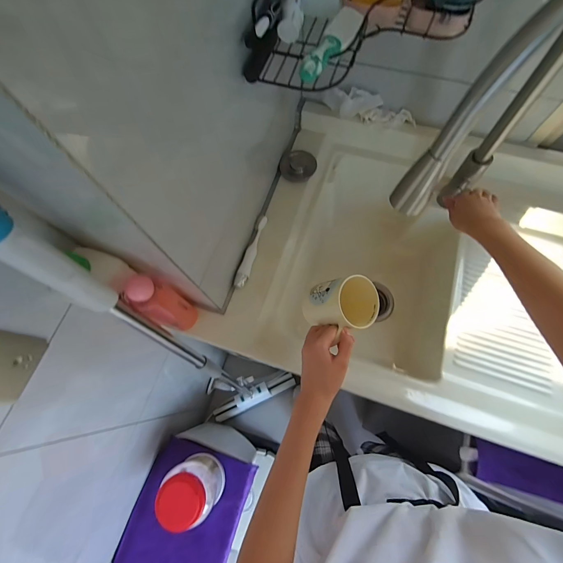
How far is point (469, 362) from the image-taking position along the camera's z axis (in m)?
0.554

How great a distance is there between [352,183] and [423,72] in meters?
0.264

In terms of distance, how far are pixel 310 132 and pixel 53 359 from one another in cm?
69.5

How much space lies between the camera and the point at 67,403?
517 millimetres

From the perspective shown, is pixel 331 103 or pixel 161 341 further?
pixel 331 103

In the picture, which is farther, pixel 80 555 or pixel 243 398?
pixel 243 398

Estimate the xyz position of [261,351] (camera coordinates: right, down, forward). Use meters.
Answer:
(-0.040, 0.139, 0.582)

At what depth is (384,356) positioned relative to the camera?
732 millimetres

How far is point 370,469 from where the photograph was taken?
0.461 m

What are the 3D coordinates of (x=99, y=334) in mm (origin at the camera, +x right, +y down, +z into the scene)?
(-333, 97, 536)

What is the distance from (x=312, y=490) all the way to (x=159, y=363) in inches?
19.57

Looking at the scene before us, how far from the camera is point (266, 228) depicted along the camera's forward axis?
2.091ft

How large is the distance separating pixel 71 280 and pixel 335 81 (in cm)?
40.2

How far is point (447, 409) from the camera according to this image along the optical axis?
1.701ft

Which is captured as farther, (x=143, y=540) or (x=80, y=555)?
(x=143, y=540)

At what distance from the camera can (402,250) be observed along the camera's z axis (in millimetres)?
810

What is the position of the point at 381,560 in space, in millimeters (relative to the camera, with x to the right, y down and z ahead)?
(94, 262, 275)

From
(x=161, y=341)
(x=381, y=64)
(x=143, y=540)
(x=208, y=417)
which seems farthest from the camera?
(x=208, y=417)

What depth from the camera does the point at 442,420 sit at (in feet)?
1.676

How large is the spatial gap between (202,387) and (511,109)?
1280mm

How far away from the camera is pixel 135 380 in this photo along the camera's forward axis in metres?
0.699

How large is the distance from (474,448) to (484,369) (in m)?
0.146

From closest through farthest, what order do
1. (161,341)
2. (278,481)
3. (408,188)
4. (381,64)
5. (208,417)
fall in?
(278,481)
(408,188)
(161,341)
(381,64)
(208,417)
